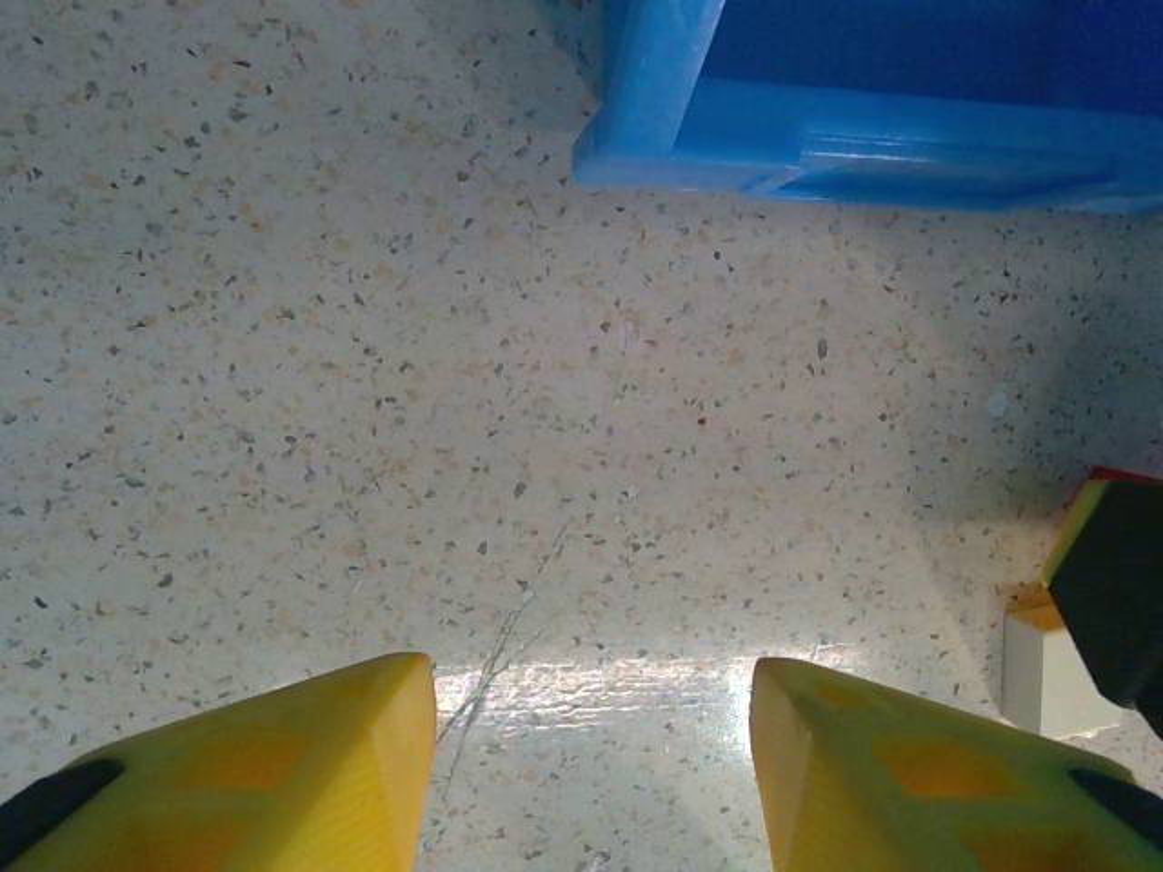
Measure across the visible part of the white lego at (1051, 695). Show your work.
Real size ≈ 4.2 cm
Endpoints: (1004, 619), (1077, 736)
Apparent size = √((1077 − 1004)² + (736 − 619)²) = 138 px
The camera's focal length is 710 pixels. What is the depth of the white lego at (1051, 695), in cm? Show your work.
Distance = focal length × real size ÷ apparent size = 710 × 4.2 ÷ 138 = 21.6 cm
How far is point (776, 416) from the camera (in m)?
0.203
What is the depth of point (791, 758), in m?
0.076
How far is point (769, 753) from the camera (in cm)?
8.4
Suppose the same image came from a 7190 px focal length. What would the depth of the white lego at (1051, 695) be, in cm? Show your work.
Distance = focal length × real size ÷ apparent size = 7190 × 4.2 ÷ 138 = 218.8 cm
